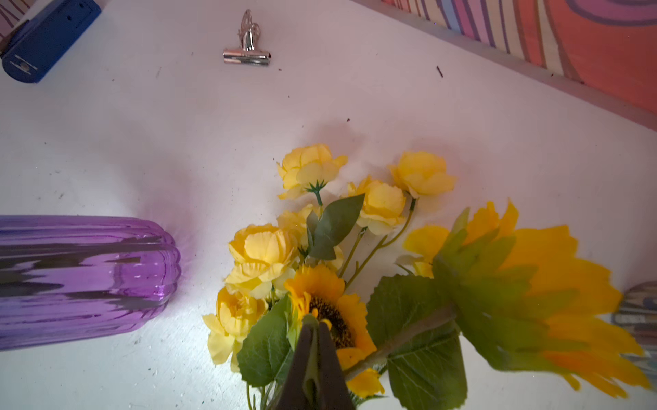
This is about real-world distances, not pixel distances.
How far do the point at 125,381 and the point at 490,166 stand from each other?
1.395 ft

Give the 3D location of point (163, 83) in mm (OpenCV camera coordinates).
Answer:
(-206, -150, 304)

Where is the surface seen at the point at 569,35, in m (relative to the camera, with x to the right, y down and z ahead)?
(0.248, -0.156, 0.227)

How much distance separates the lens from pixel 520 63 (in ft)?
0.83

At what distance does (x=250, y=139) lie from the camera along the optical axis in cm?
27.1

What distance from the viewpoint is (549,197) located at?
0.22 metres

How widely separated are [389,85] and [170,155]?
272 millimetres

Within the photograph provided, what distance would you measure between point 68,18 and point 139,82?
175 millimetres

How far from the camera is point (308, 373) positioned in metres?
0.06

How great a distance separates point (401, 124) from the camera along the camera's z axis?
25.1cm

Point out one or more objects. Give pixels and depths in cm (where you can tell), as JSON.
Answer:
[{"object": "blue block", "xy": [46, 39]}, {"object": "large sunflower", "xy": [533, 302]}, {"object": "silver binder clip", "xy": [246, 54], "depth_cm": 29.4}]

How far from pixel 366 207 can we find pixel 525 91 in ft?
0.70

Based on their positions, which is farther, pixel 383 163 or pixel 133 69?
pixel 133 69

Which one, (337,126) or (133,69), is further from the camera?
(133,69)

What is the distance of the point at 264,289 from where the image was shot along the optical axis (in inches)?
6.79

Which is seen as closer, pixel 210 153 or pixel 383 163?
pixel 383 163

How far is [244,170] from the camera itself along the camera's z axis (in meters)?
0.26

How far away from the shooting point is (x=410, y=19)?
27.6 centimetres
